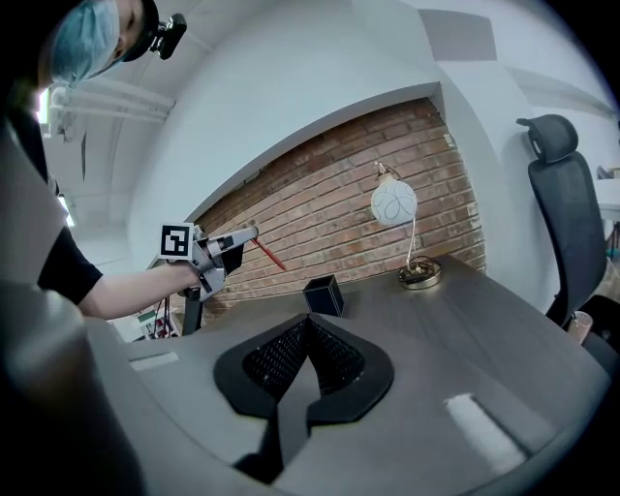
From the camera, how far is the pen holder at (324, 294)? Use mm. 406
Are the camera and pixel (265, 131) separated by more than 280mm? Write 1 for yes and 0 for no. 1
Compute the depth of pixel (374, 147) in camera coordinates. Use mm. 521
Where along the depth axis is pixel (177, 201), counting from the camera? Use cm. 85.3
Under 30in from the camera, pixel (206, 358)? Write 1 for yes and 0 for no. 1
